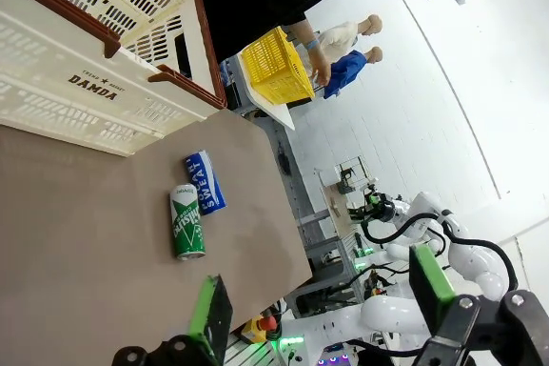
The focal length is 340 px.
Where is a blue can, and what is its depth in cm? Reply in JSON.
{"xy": [202, 175], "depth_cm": 69.8}
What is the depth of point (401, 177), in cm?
376.1
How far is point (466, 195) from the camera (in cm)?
349.4
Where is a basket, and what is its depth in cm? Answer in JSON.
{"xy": [278, 73], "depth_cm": 127.5}
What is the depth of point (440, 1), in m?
3.72
